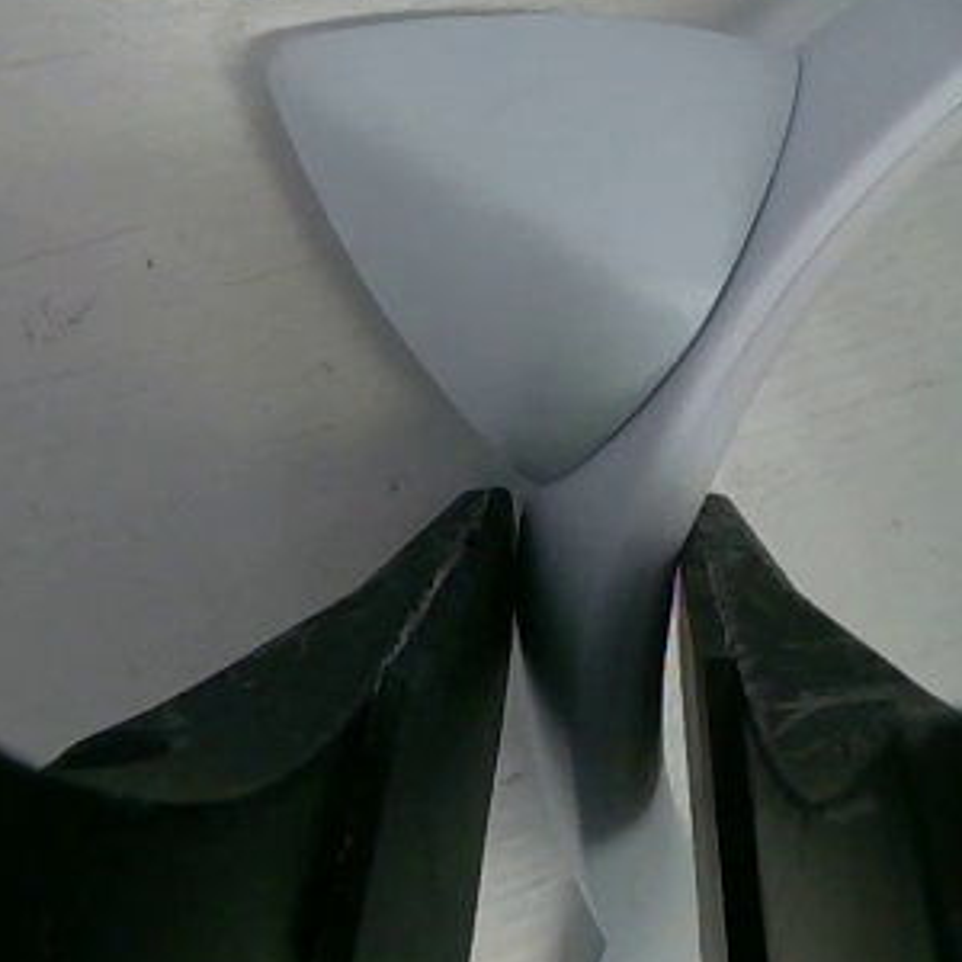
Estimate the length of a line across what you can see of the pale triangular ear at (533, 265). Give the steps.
True size: about 4.9 cm
Opposite edges: (533, 14), (533, 479)
Size in the image = 479 - 14 = 465 px
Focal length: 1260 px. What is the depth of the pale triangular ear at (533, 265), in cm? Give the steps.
Depth = focal length * true size / size in the image = 1260 * 4.9 / 465 = 13.3 cm
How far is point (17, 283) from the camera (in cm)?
11.9
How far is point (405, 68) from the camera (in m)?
0.124
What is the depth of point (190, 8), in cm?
11.7
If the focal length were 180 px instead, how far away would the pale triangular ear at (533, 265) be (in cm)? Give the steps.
Depth = focal length * true size / size in the image = 180 * 4.9 / 465 = 1.9 cm
